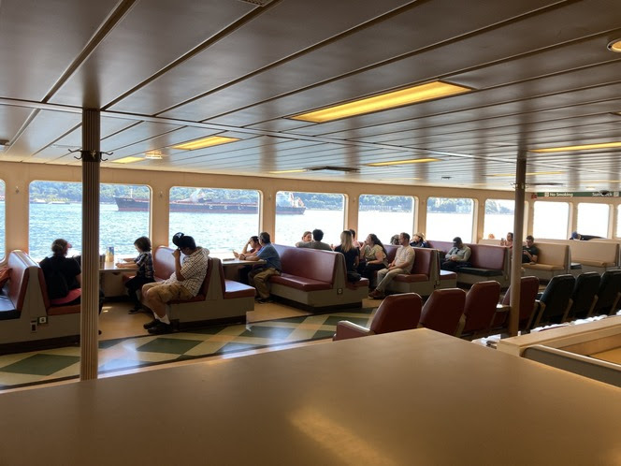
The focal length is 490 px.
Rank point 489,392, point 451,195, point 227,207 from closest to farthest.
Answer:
point 489,392 < point 227,207 < point 451,195

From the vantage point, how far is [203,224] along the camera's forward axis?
11.0m

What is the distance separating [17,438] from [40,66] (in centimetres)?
229

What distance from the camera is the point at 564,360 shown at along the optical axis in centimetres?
198

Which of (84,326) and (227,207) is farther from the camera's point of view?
(227,207)

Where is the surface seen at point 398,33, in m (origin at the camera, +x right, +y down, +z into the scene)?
(0.34, -0.78, 1.92)

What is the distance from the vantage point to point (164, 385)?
1.07 m

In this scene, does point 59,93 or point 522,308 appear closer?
point 59,93

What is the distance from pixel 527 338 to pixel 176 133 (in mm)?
3817

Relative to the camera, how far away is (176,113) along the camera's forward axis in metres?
3.87

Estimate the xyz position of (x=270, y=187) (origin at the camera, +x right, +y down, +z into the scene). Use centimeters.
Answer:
(-93, -106, 1149)

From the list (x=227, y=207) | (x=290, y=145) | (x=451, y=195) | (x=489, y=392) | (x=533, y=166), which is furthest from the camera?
(x=451, y=195)

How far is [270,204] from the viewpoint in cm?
1152

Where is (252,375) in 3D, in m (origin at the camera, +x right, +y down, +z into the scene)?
(-0.14, 0.34, 1.16)

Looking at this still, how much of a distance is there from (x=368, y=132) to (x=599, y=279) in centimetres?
392

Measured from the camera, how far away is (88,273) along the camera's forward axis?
3561 mm

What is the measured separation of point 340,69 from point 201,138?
10.0 ft

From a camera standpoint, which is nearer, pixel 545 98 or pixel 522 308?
pixel 545 98

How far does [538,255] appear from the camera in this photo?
39.6 ft

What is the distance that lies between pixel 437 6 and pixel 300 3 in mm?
455

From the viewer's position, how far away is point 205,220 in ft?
35.6

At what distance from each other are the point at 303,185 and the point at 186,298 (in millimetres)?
6015

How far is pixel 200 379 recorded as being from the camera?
1120mm
